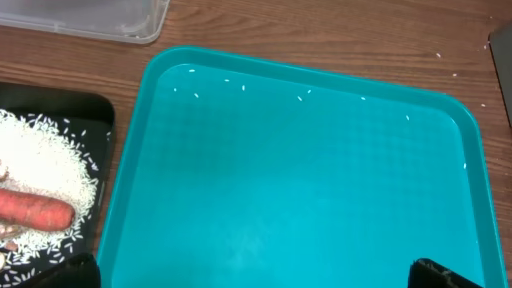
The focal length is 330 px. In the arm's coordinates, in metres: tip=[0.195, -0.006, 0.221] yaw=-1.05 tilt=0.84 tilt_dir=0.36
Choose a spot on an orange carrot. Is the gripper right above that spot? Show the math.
Orange carrot: pixel (41, 213)
Where the gripper would land: (209, 278)
Offset right in the picture ≈ -0.149 m
Offset up in the picture ≈ 0.051 m
Picture right, in the arm's axes = (cos(yaw), sin(yaw)) = (cos(-1.05), sin(-1.05)) = (0.498, -0.867)
Picture up, in the arm's axes = (-sin(yaw), cos(yaw)) = (0.867, 0.498)
Move = offset right · picture right + offset up · picture up = -0.149 · (0.498, -0.867) + 0.051 · (0.867, 0.498) = (-0.030, 0.155) m
New position = tip + move = (0.195, -0.006) + (-0.030, 0.155) = (0.165, 0.149) m
Length of the move = √((-0.030)² + 0.155²) = 0.158 m
Lined up (within 0.02 m)? 0.158 ≥ 0.02, so no
